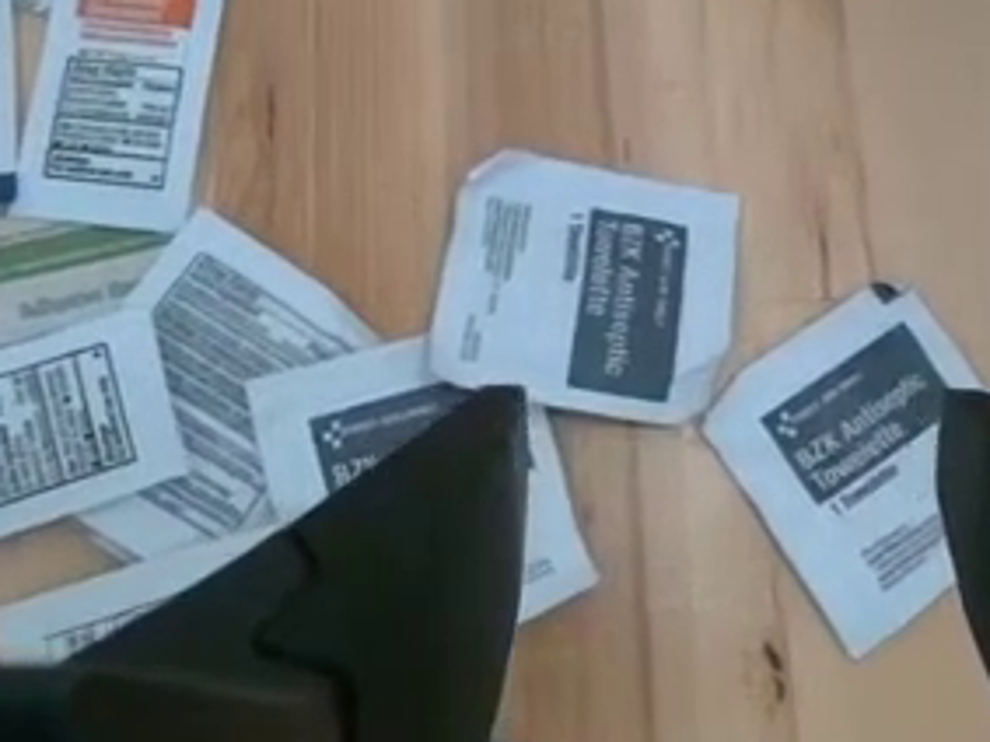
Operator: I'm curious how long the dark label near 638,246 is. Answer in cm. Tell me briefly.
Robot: It's about 3.6 cm long.
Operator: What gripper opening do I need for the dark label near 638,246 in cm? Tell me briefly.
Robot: About 1.9 cm.
